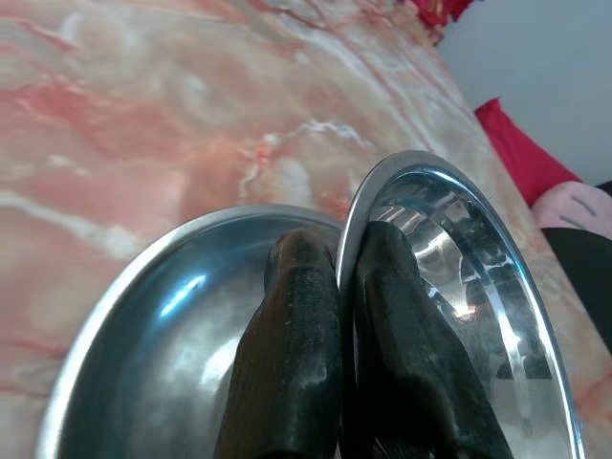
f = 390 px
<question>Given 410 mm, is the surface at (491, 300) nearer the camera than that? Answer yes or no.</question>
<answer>yes</answer>
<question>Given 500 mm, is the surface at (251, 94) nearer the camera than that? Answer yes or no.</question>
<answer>yes</answer>
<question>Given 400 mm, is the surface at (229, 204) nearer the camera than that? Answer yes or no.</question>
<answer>yes</answer>
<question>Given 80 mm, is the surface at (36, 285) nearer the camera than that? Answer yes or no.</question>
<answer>no</answer>
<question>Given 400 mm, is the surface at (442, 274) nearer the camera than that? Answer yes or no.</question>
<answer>yes</answer>
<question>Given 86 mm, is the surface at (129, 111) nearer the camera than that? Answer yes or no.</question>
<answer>no</answer>
